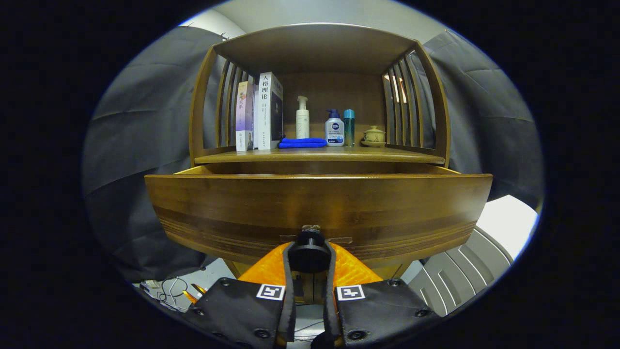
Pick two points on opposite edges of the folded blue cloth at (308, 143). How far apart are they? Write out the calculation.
Actual size ≈ 13.2 cm
Opposite edges: (279, 143), (327, 143)
Size in pixels = 327 - 279 = 48 px
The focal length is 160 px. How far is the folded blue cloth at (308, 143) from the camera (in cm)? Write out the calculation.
Depth = focal length · actual size / size in pixels = 160 · 13.2 / 48 = 44.0 cm
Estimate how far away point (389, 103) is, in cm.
47.4
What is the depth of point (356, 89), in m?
0.51
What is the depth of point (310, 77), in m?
0.50
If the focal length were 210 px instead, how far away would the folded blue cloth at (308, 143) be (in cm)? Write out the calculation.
Depth = focal length · actual size / size in pixels = 210 · 13.2 / 48 = 57.8 cm
